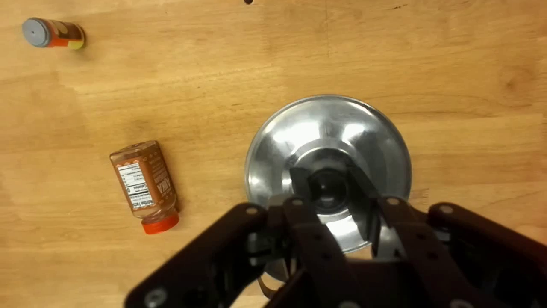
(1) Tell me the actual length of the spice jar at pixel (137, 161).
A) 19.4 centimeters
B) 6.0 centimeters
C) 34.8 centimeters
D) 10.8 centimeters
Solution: D
